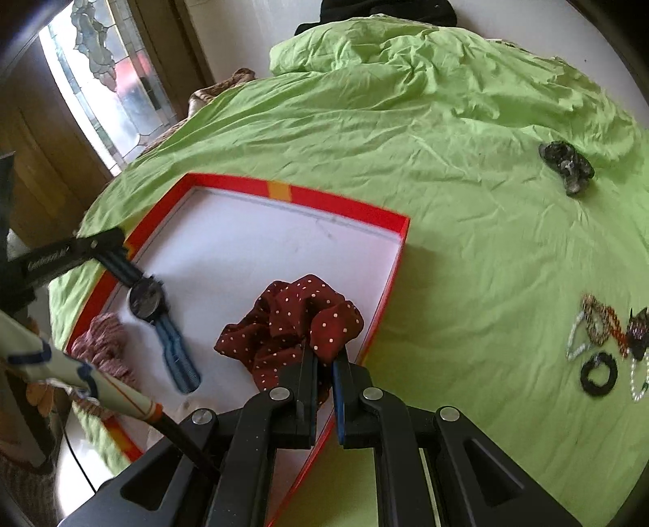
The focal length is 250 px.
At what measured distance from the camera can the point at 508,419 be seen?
0.380 ft

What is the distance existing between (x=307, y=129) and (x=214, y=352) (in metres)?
0.321

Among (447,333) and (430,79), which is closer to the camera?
(447,333)

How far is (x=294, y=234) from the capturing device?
21.7 centimetres

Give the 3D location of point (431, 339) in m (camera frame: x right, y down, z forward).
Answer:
(0.078, 0.043, 0.158)

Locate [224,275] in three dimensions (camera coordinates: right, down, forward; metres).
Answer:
(-0.081, -0.002, 0.201)

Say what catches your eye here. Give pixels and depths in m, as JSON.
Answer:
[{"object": "red-rimmed tray", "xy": [400, 227], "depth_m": 0.193}, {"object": "dotted scrunchie", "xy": [292, 324], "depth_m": 0.121}, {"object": "watch", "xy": [148, 300], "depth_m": 0.181}]

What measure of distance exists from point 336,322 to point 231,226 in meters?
0.173

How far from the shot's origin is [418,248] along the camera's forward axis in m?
0.198

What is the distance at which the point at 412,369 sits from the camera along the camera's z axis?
0.150m

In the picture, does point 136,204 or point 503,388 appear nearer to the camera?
point 503,388

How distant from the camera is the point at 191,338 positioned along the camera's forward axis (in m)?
0.174

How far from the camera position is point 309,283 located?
131mm

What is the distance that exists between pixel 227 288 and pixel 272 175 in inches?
6.06

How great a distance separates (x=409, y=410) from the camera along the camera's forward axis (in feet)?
0.216

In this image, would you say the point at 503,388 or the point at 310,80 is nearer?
the point at 503,388

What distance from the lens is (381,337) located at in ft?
0.542

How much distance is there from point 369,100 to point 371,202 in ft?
0.845
